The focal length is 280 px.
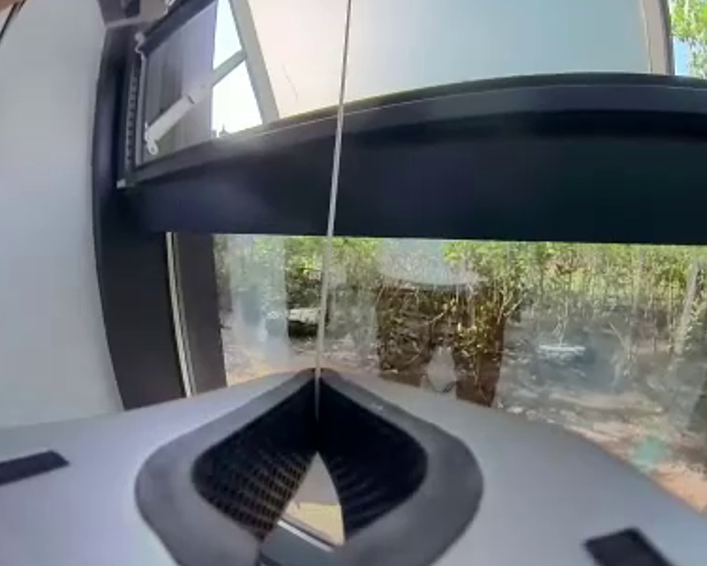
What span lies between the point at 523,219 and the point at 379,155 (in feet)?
0.33

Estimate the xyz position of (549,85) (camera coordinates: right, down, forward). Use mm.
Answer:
(111, -101, 119)

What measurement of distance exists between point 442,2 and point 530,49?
6.78 inches

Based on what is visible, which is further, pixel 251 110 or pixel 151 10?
pixel 251 110

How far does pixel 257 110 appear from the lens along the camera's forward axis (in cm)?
56.6

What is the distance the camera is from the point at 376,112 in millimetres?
165

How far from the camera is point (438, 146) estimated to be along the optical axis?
163 millimetres

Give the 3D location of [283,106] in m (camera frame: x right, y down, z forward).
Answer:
(-0.158, -0.406, 0.566)

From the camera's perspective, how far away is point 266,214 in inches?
9.42

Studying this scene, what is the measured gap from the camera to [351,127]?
17.5 cm

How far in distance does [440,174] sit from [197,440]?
0.585ft

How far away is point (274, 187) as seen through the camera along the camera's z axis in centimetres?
22.6

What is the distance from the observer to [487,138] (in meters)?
0.15

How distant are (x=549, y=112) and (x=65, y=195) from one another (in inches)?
23.42

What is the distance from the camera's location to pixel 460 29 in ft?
1.18

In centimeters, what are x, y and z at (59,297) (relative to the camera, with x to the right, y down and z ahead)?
(-46.9, 4.6, 33.0)

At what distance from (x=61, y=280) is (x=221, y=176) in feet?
1.20

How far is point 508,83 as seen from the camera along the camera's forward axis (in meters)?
0.13

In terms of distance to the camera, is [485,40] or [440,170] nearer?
[440,170]

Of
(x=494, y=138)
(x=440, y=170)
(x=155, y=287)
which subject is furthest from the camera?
(x=155, y=287)

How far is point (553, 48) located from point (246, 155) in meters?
0.52

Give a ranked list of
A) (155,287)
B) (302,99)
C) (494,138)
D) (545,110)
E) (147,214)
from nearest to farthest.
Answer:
(545,110) < (494,138) < (147,214) < (155,287) < (302,99)

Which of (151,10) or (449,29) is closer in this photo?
(151,10)
